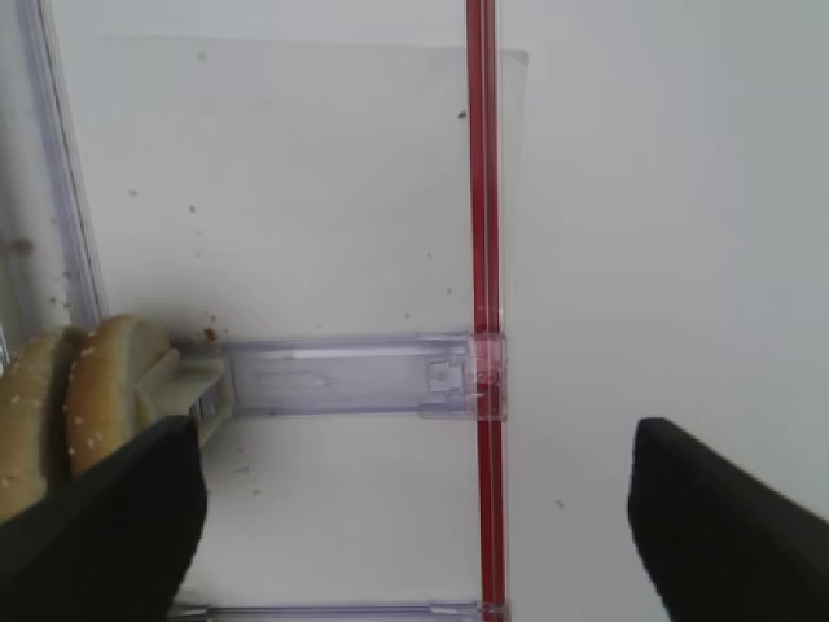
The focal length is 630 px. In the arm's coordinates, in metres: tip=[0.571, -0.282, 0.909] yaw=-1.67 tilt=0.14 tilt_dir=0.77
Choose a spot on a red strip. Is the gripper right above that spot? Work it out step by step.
Red strip: pixel (482, 38)
Where the gripper would land: (452, 275)
Gap right in the picture ≈ 0.008 m
Gap up in the picture ≈ 0.087 m
Picture right, in the arm's axes = (cos(yaw), sin(yaw)) = (cos(-1.67), sin(-1.67)) = (-0.099, -0.995)
Picture up, in the arm's axes = (-sin(yaw), cos(yaw)) = (0.995, -0.099)
Move = gap right × picture right + gap up × picture up = 0.008 × (-0.099, -0.995) + 0.087 × (0.995, -0.099) = (0.086, -0.017) m
New position = tip + move = (0.571, -0.282) + (0.086, -0.017) = (0.657, -0.299) m
Distance to move = √(0.086² + (-0.017)²) = 0.088 m
Lined up (within 0.02 m)? 0.088 ≥ 0.02, so no
